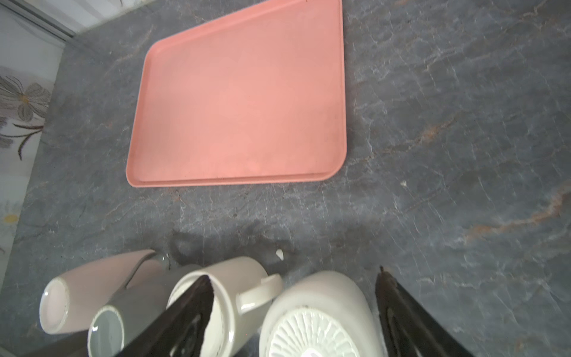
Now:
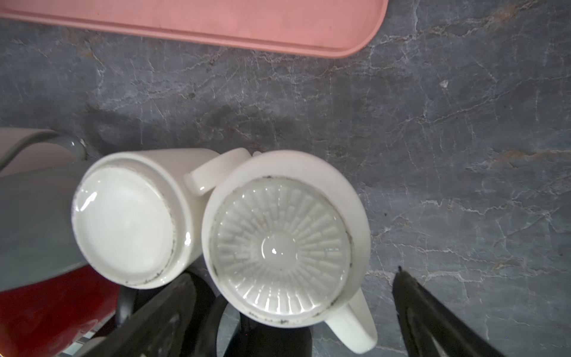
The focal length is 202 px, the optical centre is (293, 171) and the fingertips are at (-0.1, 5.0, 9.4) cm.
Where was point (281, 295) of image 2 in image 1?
out of view
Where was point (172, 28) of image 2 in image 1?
[224, 177]
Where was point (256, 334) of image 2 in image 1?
out of view
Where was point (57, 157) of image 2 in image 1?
[153, 269]
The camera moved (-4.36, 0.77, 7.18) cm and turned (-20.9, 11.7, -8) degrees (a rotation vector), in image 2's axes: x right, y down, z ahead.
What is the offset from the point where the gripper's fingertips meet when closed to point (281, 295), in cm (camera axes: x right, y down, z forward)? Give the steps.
In image 1: out of view, so can't triangulate
Estimated depth ≈ 9.2 cm
Right of the camera ≈ -0.6 cm
Down from the camera ≈ 5.3 cm
From the fingertips = (right, down, depth) - fingertips = (-0.6, 5.3, 9.2) - (-0.1, 5.0, 9.4) = (-0.5, 0.3, -0.2) cm
Between the fingers? yes
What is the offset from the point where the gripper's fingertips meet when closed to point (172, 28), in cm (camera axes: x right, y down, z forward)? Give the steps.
In image 1: (224, 177)
Lens distortion: small, but non-square pixels can throw off triangulation
Estimated depth ≈ 18.0 cm
Right of the camera ≈ -10.8 cm
Down from the camera ≈ -12.0 cm
From the fingertips = (right, down, depth) - fingertips = (-10.8, -12.0, 18.0) - (-0.1, 5.0, 9.4) = (-10.7, -17.0, 8.6) cm
Between the fingers? no
